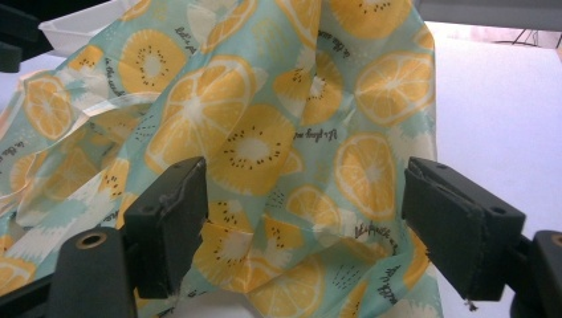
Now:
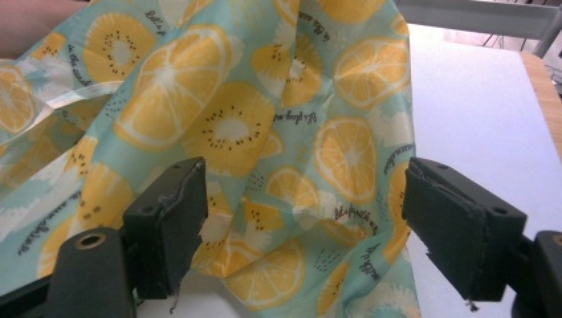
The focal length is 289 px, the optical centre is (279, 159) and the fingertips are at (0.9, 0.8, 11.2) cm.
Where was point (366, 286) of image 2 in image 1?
[383, 308]
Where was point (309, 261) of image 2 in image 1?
[328, 278]
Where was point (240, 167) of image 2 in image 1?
[261, 185]
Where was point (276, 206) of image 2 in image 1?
[296, 223]
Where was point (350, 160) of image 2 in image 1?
[371, 177]
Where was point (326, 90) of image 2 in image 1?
[347, 106]
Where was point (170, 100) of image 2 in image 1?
[197, 132]
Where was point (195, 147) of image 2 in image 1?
[216, 167]
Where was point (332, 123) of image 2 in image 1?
[352, 139]
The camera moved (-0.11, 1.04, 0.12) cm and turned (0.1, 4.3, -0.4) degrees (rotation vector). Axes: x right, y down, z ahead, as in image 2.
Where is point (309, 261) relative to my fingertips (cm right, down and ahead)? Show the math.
In image 1: (328, 278)
Lens distortion: small
Without the rotation = (328, 278) rotated by (-0.1, -4.3, 0.4) degrees = (305, 278)
Parallax in y = 278 - 261 = 17 px
Pixels from centre = 278 - 159 = 119 px
Depth = (focal length * move down - pixels from centre * move ahead) / parallax = (289 * 1.04 - 119 * 0.12) / 17 = (300.56 - 14.28) / 17 = 286.28 / 17 = 16.8 cm
Right of the camera = (x - centre x) * depth / focal length = (309 - 279) * 16.8 / 289 = 1.7 cm
Down from the camera = (y - centre y) * depth / focal length = (261 - 159) * 16.8 / 289 = 5.9 cm
Offset = (right, down, depth) - fingertips = (1.7, 5.9, 16.8) - (0.9, 0.8, 11.2) = (0.8, 5.1, 5.6) cm
Is that point where the fingertips would close? no
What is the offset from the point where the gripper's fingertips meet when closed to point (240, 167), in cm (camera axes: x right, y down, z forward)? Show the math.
In image 1: (261, 185)
Lens distortion: small
Without the rotation = (261, 185) rotated by (-0.1, -4.3, 0.4) degrees = (239, 186)
Parallax in y = 186 - 167 = 19 px
Pixels from centre = 186 - 159 = 27 px
Depth = (focal length * move down - pixels from centre * move ahead) / parallax = (289 * 1.04 - 27 * 0.12) / 19 = (300.56 - 3.24) / 19 = 297.32 / 19 = 15.6 cm
Right of the camera = (x - centre x) * depth / focal length = (240 - 279) * 15.6 / 289 = -2.1 cm
Down from the camera = (y - centre y) * depth / focal length = (167 - 159) * 15.6 / 289 = 0.4 cm
Offset = (right, down, depth) - fingertips = (-2.1, 0.4, 15.6) - (0.9, 0.8, 11.2) = (-3.0, -0.4, 4.4) cm
Is that point where the fingertips would close? no
